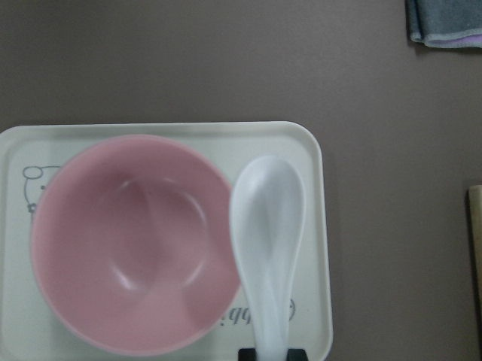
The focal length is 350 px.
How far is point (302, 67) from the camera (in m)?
0.340
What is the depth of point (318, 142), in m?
0.330
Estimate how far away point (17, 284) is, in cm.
30.9
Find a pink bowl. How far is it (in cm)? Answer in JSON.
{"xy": [134, 267], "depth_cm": 26.7}
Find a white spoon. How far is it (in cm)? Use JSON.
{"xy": [266, 207], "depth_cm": 16.4}
